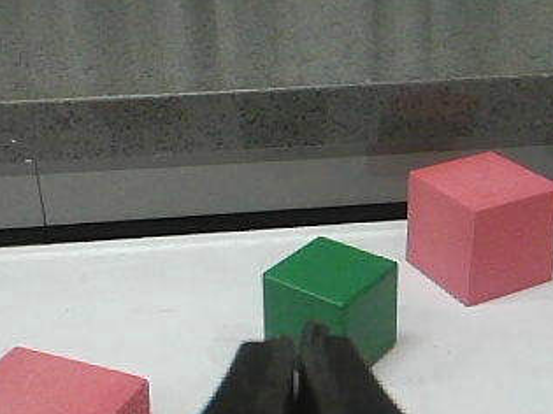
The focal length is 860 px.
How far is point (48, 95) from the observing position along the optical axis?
0.508m

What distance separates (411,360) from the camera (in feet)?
1.396

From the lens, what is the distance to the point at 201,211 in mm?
550

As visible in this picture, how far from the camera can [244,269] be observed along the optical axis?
0.510m

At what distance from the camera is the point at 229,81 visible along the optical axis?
0.521 m

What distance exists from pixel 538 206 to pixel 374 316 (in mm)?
116

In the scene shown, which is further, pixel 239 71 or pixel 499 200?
pixel 239 71

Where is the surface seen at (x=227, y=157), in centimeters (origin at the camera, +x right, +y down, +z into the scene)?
(-3.0, -3.1, 52.9)

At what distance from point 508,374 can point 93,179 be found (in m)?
0.270

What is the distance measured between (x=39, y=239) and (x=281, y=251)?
0.154 metres

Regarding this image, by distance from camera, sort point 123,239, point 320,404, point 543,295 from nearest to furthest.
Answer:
point 320,404 < point 543,295 < point 123,239

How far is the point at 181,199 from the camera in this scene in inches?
21.44

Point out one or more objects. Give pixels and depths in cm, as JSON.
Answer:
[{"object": "green cube", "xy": [332, 295], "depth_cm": 39.4}]

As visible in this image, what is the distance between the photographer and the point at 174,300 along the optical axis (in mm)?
481

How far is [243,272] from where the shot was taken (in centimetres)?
50.6

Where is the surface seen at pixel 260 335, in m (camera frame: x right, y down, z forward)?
(-0.008, 0.067, 0.449)

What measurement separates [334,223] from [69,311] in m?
0.179

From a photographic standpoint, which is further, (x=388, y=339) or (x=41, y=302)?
(x=41, y=302)
